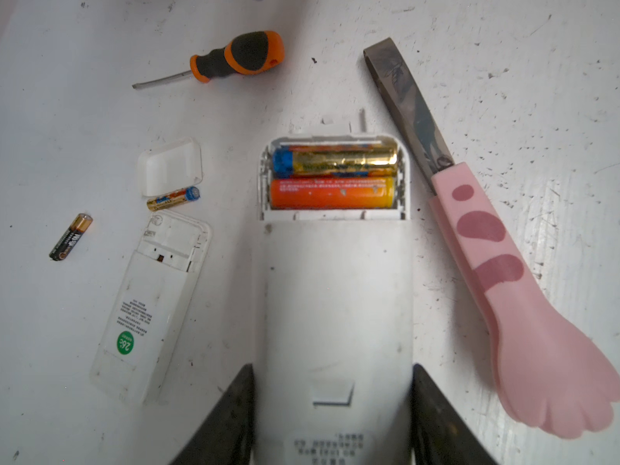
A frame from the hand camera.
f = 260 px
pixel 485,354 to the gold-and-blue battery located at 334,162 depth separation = 0.06 metres
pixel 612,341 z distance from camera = 0.13 metres
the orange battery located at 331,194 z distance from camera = 0.09 metres
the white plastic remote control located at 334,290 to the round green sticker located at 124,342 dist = 0.19 metres
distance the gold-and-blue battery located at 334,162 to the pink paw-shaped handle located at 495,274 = 0.10 metres
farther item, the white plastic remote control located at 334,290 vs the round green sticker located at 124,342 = the round green sticker
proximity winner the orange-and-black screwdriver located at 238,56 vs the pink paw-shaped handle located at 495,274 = the pink paw-shaped handle
